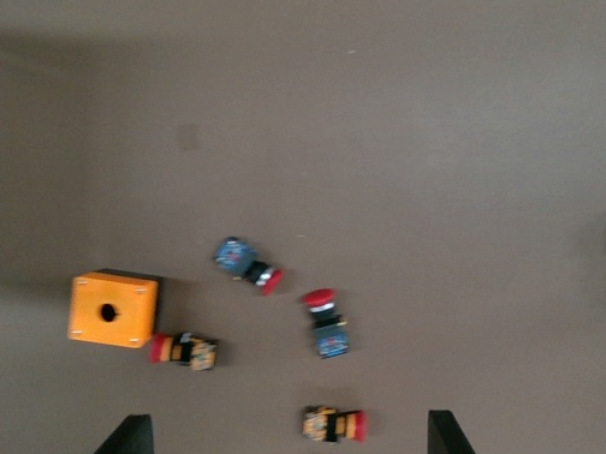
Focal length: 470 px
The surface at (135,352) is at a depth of 58cm.
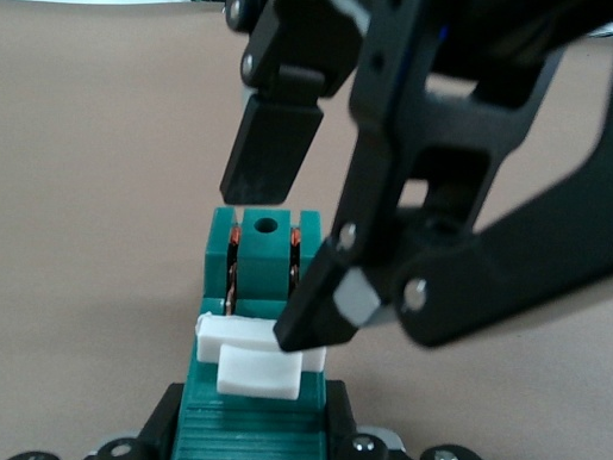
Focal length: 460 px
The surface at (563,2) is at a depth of 7cm.
